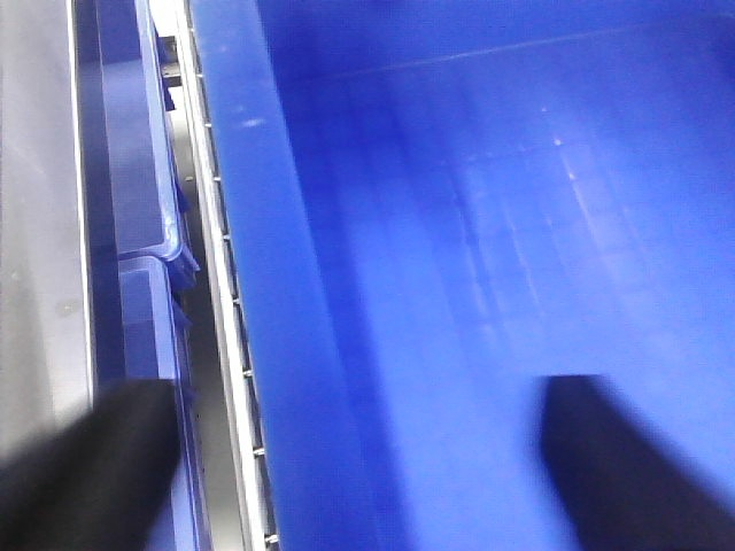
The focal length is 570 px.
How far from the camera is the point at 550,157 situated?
1.030ft

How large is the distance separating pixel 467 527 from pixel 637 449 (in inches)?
7.31

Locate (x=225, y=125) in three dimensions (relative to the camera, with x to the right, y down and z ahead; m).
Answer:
(-0.039, -0.038, 0.172)

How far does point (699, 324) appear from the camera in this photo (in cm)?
27.8

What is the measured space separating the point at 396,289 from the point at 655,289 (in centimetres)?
12.9

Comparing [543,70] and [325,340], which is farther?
[543,70]

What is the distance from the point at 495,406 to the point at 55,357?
0.640ft

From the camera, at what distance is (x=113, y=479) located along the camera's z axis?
83mm

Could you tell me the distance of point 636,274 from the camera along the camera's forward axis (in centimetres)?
28.8

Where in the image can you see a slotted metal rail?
(231, 346)

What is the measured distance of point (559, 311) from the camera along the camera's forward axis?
281 mm

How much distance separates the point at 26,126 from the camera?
0.278 m

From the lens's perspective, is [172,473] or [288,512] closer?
[172,473]

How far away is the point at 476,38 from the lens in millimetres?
330

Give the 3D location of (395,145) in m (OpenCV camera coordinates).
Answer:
(0.023, -0.059, 0.317)

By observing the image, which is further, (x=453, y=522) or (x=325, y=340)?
(x=453, y=522)

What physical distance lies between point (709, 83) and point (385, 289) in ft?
0.749

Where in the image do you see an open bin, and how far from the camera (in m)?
(494, 230), 0.296 m

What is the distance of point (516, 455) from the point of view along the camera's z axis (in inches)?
10.18
